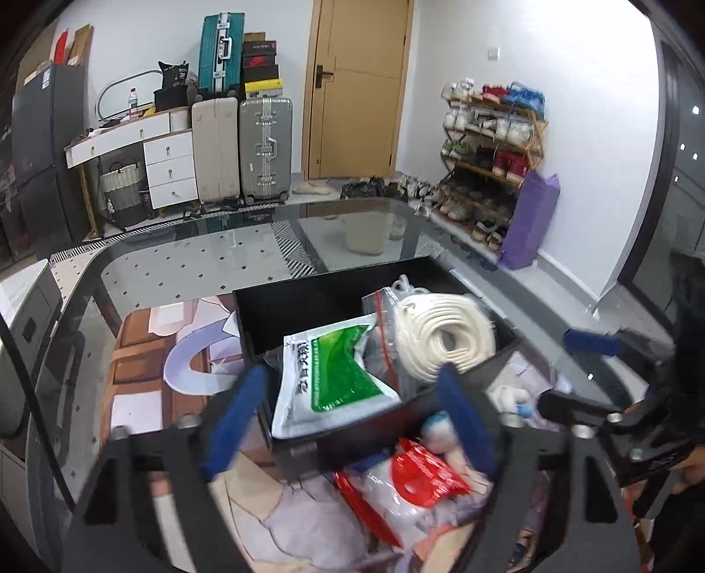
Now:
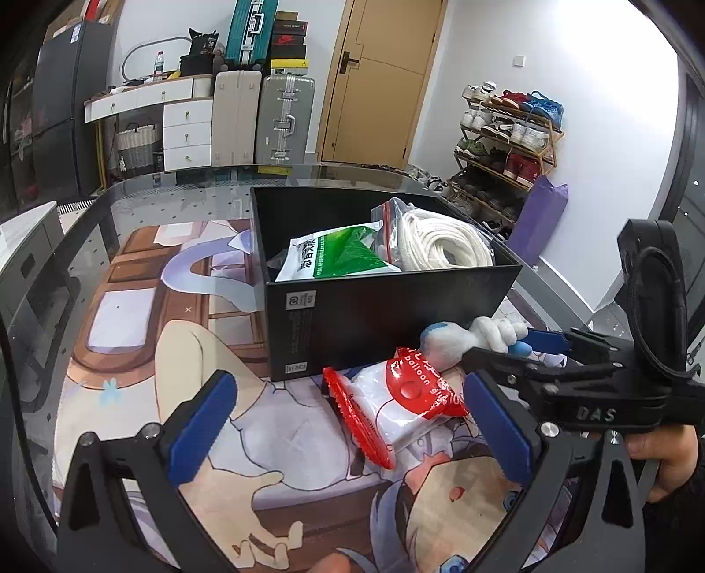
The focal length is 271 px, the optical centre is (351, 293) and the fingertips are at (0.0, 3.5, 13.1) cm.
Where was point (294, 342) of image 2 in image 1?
[304, 461]
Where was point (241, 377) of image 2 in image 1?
[260, 482]
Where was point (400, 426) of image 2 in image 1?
[406, 516]
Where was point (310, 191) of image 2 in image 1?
[295, 280]
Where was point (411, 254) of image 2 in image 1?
[406, 354]
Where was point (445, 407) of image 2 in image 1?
[446, 494]
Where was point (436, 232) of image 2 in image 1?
[433, 320]
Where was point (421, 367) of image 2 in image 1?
[422, 461]
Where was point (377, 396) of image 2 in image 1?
[384, 496]
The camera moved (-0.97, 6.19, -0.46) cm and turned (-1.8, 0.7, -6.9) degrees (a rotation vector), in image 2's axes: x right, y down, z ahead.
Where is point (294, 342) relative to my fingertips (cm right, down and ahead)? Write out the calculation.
In image 1: (304, 461)
Lens distortion: too large to triangulate
Depth ≈ 13.2 cm
Right of the camera = (x − centre x) × depth / focal length = (294 − 351) × 13.2 / 271 = -2.8 cm
Down from the camera = (y − centre y) × depth / focal length = (342 − 293) × 13.2 / 271 = 2.4 cm
From the fingertips = (right, down, depth) − fingertips = (-2.8, 2.4, 13.2) − (0.0, 3.5, 13.1) = (-2.8, -1.1, 0.1) cm
Between the fingers? maybe
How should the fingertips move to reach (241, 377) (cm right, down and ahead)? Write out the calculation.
In image 1: (260, 482)
Lens distortion: too large to triangulate
Depth ≈ 14.7 cm
Right of the camera ≈ -6.6 cm
Down from the camera ≈ 5.0 cm
From the fingertips = (right, down, depth) − fingertips = (-6.6, 5.0, 14.7) − (0.0, 3.5, 13.1) = (-6.6, 1.5, 1.6) cm
Between the fingers? no
